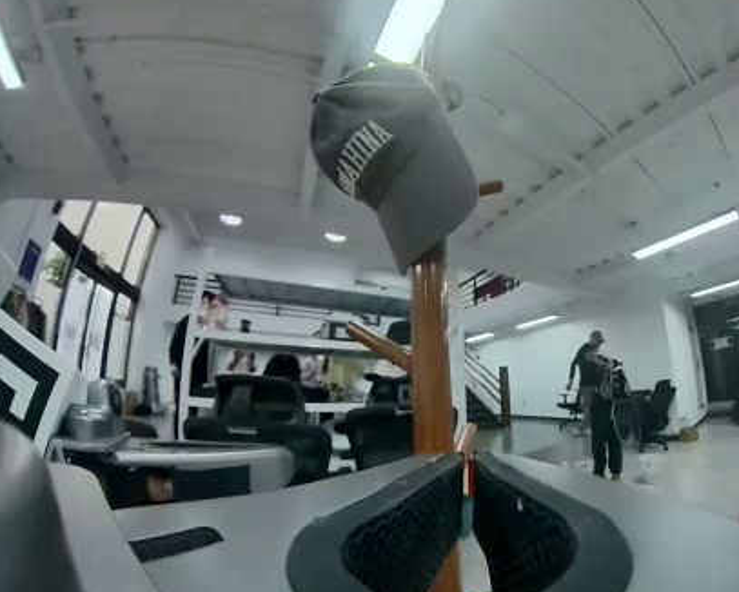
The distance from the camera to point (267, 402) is 0.85 metres.
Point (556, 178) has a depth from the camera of 1.88 metres.
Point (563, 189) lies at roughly 1.81 metres from the camera.
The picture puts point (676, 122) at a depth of 0.87 metres.
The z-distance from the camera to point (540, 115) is 1.45 metres.
